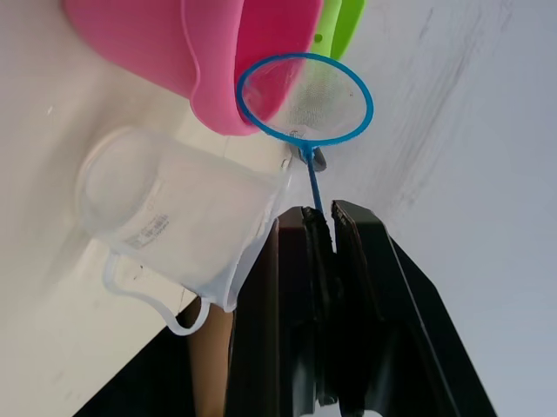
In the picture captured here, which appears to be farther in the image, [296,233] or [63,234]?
[63,234]

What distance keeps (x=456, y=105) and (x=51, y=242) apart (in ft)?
2.28

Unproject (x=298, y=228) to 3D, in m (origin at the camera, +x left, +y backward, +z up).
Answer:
(-0.005, -0.076, -0.005)

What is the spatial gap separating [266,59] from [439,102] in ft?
1.95

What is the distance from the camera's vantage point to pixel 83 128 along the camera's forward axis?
222 millimetres

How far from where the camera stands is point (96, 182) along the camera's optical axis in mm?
240

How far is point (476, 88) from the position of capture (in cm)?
64.1

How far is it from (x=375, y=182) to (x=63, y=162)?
0.63m

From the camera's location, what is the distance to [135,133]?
24.8 cm

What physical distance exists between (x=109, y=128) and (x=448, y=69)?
64.3 centimetres

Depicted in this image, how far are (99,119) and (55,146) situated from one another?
0.03m

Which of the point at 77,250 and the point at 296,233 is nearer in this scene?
the point at 296,233

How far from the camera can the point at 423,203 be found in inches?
28.12

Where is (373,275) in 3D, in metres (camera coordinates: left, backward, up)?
(-0.018, -0.063, -0.013)

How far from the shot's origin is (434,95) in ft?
2.19

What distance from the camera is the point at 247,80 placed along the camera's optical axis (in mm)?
185

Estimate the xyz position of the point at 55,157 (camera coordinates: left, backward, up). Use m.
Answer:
(0.141, -0.215, 0.031)

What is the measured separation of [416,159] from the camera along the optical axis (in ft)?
2.31

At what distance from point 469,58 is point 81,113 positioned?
2.235 ft

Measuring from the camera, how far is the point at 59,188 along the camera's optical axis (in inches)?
8.98

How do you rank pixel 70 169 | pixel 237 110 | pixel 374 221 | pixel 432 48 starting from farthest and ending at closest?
1. pixel 432 48
2. pixel 70 169
3. pixel 237 110
4. pixel 374 221

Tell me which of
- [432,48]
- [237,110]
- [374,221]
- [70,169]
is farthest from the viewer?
[432,48]

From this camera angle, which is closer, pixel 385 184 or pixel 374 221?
pixel 374 221
